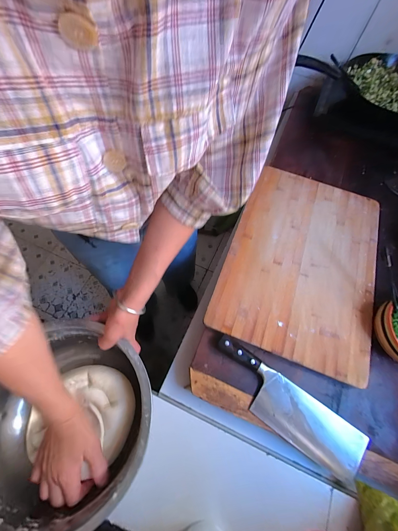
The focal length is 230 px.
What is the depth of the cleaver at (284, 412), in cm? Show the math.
Edge pixels: (217, 346), (363, 458)
True span ≈ 34.3 cm
Span in the image = √((363 - 217)² + (458 - 346)²) = 184 px
Distance = focal length × true span / span in the image = 230 × 34.3 / 184 = 42.9 cm
